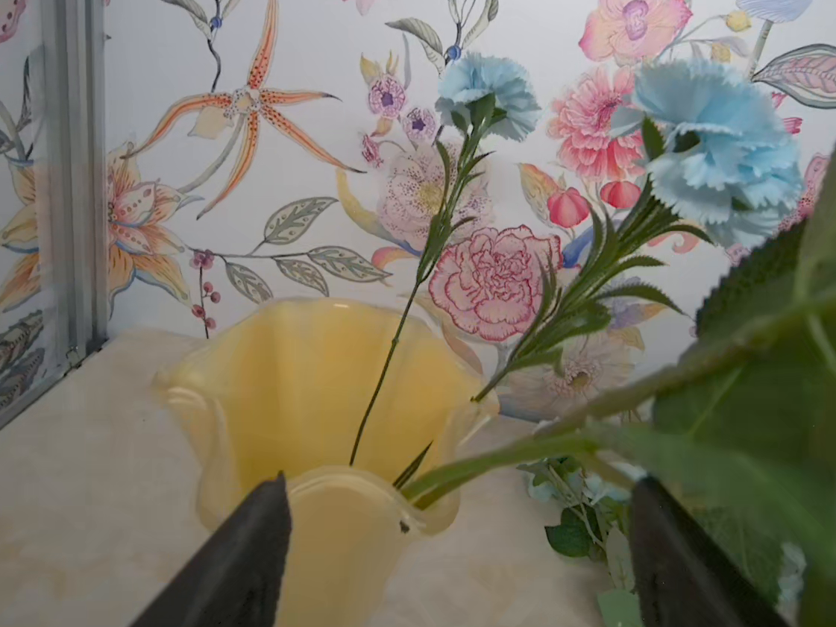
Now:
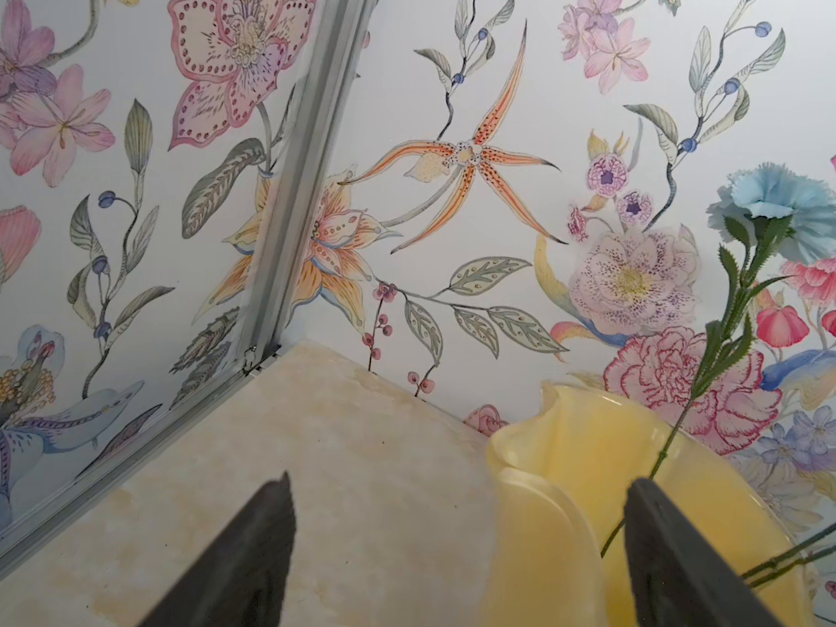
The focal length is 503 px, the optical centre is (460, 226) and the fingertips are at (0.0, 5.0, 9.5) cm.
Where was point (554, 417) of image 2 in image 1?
[256, 332]
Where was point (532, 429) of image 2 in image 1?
[216, 348]
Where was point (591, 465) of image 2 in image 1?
[328, 367]
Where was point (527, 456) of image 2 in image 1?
[215, 373]
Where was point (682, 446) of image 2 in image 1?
[411, 329]
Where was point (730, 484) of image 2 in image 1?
[442, 354]
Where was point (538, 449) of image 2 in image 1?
[230, 363]
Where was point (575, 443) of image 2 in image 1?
[305, 350]
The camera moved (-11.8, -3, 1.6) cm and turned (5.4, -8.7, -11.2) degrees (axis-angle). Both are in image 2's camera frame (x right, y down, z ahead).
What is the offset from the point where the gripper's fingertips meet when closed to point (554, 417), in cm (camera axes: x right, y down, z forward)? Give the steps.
In image 1: (256, 332)
Lens distortion: small
Corrected for the turn = (256, 332) rotated by (-5.4, 8.7, 11.2) degrees = (316, 342)
Shift in x = 316 − 554 = -238 px
Pixels from centre = 316 − 460 = -144 px
Depth = (focal length × move right − pixels from centre × move ahead) / shift = (503 × (-11.8) − (-144) × 1.6) / (-238) = (-5935.4 − (-230.4)) / (-238) = -5705 / (-238) = 24.0 cm
Right of the camera ≈ 4.5 cm
Down from the camera ≈ 8.6 cm
From the fingertips = (right, down, depth) − fingertips = (4.5, 8.6, 24.0) − (0.0, 5.0, 9.5) = (4.5, 3.6, 14.5) cm
Between the fingers? no
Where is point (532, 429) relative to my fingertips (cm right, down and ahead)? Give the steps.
In image 1: (216, 348)
Lens distortion: small
Corrected for the turn = (216, 348) rotated by (-5.4, 8.7, 11.2) degrees = (278, 349)
Shift in x = 278 − 532 = -254 px
Pixels from centre = 278 − 460 = -182 px
Depth = (focal length × move right − pixels from centre × move ahead) / shift = (503 × (-11.8) − (-182) × 1.6) / (-254) = (-5935.4 − (-291.2)) / (-254) = -5644.2 / (-254) = 22.2 cm
Right of the camera ≈ 3.2 cm
Down from the camera ≈ 8.4 cm
From the fingertips = (right, down, depth) − fingertips = (3.2, 8.4, 22.2) − (0.0, 5.0, 9.5) = (3.2, 3.4, 12.7) cm
Between the fingers? no
